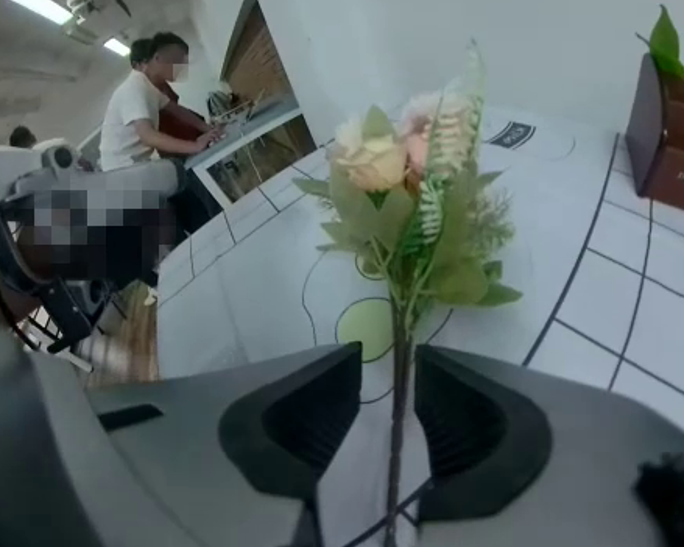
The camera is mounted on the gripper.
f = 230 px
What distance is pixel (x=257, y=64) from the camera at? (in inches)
In this image, the depth of pixel (x=257, y=64) is roughly 64.4 inches.
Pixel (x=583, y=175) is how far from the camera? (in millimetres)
From where the picture was taken, pixel (x=583, y=175) is about 147 millimetres away.
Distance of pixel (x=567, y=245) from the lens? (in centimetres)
The distance from the camera to pixel (x=567, y=245) is 12.7 centimetres.
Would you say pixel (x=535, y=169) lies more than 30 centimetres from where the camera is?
No
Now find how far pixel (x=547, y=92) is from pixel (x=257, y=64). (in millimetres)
The estimated distance from pixel (x=547, y=92) to pixel (x=257, y=64) is 2398 millimetres.
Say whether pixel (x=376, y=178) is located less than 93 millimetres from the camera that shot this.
No
